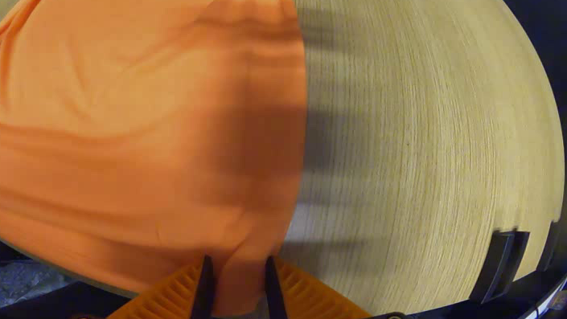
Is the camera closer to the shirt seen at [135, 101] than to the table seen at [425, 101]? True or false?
true
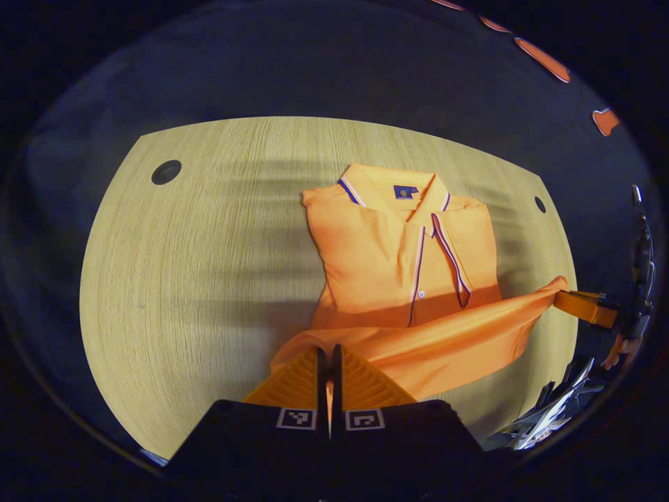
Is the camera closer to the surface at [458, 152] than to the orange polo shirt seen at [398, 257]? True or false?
false
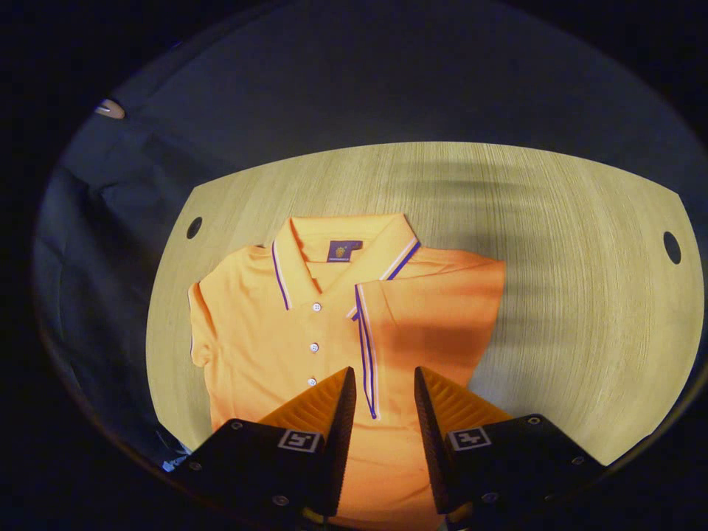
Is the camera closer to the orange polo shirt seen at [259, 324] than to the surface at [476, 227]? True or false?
false
